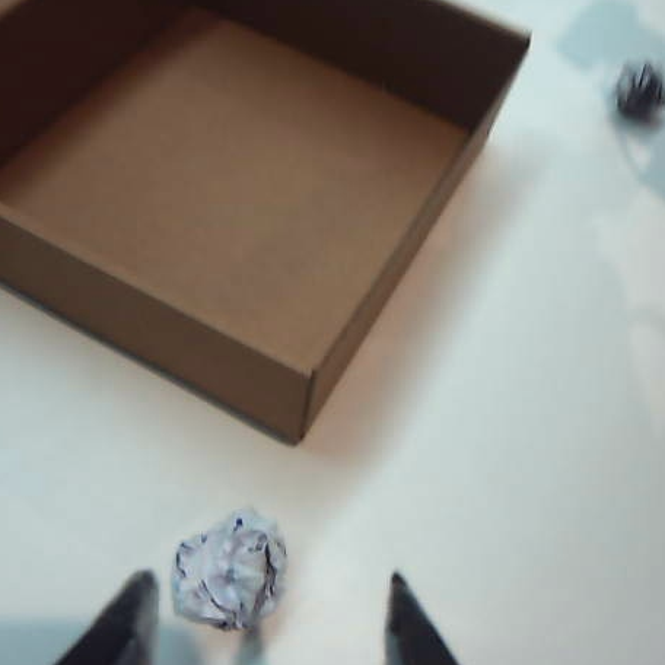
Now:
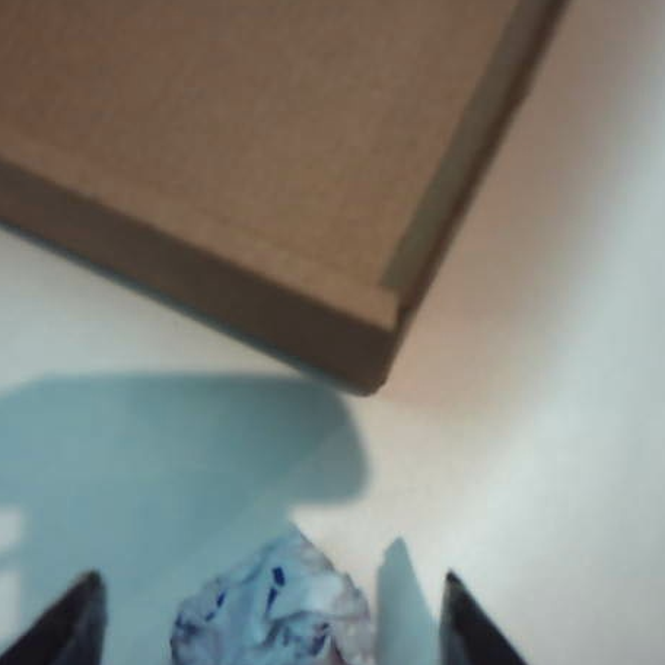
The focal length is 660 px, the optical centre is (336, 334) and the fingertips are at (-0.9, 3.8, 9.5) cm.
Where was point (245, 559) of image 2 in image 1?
[218, 522]
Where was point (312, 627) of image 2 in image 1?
[257, 538]
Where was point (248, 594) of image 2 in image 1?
[221, 536]
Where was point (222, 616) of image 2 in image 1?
[205, 546]
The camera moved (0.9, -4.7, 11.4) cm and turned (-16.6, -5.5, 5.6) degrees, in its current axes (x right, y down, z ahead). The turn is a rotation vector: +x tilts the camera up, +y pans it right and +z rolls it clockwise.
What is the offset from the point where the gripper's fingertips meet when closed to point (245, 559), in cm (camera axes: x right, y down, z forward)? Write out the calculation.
Same point in image 1: (218, 522)
Lens distortion: small
With the camera's turn undone = (218, 522) rotated by (16.6, 5.5, -5.6) degrees = (295, 332)
Shift in y = 332 - 559 = -227 px
Pixels from centre = 332 - 334 = -2 px
Depth = (focal length * move down - pixels from centre * move ahead) / shift = (660 * (-4.7) - (-2) * 11.4) / (-227) = (-3102 - (-22.8)) / (-227) = -3079.2 / (-227) = 13.6 cm
Right of the camera = (x - centre x) * depth / focal length = (245 - 336) * 13.6 / 660 = -1.9 cm
Down from the camera = (y - centre y) * depth / focal length = (559 - 334) * 13.6 / 660 = 4.6 cm
From the fingertips = (right, down, depth) - fingertips = (-1.9, 4.6, 13.6) - (-0.9, 3.8, 9.5) = (-1.0, 0.8, 4.1) cm
Between the fingers? no
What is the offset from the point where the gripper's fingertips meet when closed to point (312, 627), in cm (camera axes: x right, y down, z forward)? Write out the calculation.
Same point in image 1: (257, 538)
Lens distortion: small
With the camera's turn undone = (257, 538) rotated by (16.6, 5.5, -5.6) degrees = (333, 344)
Shift in y = 344 - 627 = -283 px
Pixels from centre = 344 - 334 = 10 px
Depth = (focal length * move down - pixels from centre * move ahead) / shift = (660 * (-4.7) - 10 * 11.4) / (-283) = (-3102 - 114) / (-283) = -3216 / (-283) = 11.4 cm
Right of the camera = (x - centre x) * depth / focal length = (312 - 336) * 11.4 / 660 = -0.4 cm
Down from the camera = (y - centre y) * depth / focal length = (627 - 334) * 11.4 / 660 = 5.1 cm
From the fingertips = (right, down, depth) - fingertips = (-0.4, 5.1, 11.4) - (-0.9, 3.8, 9.5) = (0.5, 1.3, 1.9) cm
Between the fingers? no
